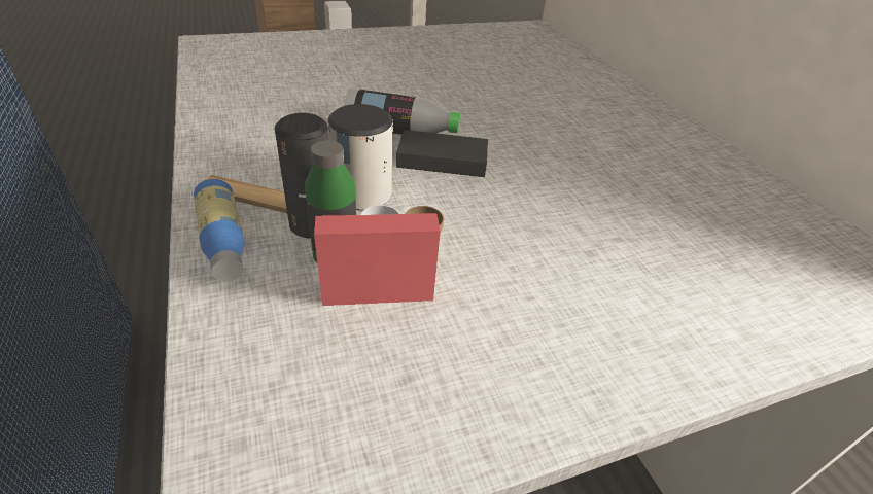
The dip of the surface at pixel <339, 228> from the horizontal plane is 2°.
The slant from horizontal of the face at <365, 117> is 0°.
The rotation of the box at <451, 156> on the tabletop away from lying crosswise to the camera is 6°.
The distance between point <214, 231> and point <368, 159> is 7 inches.
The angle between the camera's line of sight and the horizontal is 41°.
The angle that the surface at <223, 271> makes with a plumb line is 0°.
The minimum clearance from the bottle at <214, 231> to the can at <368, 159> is 5 inches.
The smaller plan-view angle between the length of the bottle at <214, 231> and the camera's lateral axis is 66°.
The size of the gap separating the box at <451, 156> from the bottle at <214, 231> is 9 inches.
